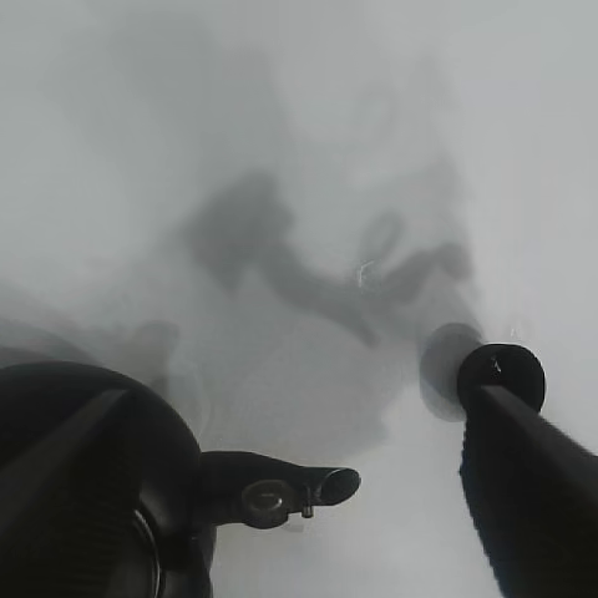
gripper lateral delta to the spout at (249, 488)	1.9 centimeters to the left.
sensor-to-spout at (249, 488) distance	26.0 centimeters.
